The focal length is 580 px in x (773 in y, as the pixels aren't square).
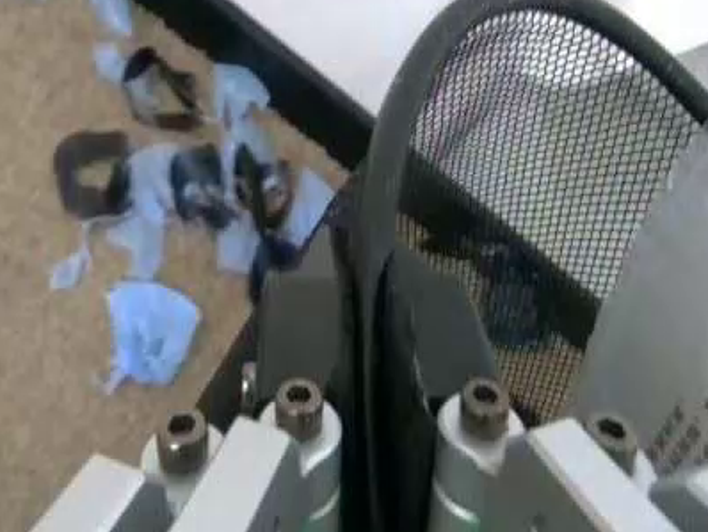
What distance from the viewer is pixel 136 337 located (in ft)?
1.23

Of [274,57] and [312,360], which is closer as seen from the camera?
[312,360]

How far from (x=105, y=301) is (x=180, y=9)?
19.1 centimetres

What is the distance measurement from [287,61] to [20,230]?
8.65 inches

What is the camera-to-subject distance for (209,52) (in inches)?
18.57

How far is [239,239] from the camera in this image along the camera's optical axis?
0.44 metres

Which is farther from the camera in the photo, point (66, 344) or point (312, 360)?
point (66, 344)

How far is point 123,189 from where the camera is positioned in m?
0.41

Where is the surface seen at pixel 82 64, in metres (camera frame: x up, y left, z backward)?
(0.115, 0.207, -0.425)

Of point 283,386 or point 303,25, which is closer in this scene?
point 283,386

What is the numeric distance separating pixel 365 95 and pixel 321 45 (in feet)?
0.16

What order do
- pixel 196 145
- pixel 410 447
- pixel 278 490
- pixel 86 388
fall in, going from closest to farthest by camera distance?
1. pixel 278 490
2. pixel 410 447
3. pixel 86 388
4. pixel 196 145

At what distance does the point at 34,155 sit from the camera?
0.39 metres

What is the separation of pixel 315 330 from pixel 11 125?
373 mm

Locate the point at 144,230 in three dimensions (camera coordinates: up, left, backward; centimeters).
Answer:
(1.9, 15.0, -40.5)

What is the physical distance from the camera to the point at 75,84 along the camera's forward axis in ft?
1.37

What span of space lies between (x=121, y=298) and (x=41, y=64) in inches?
5.92

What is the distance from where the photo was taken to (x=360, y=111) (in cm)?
47.8

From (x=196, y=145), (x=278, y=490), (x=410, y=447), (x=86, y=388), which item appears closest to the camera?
(x=278, y=490)

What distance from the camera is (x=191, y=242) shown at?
16.48 inches

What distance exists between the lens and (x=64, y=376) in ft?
1.15

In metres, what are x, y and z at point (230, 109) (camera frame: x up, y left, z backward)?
(0.096, 0.101, -0.466)

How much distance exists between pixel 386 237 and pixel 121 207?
328mm
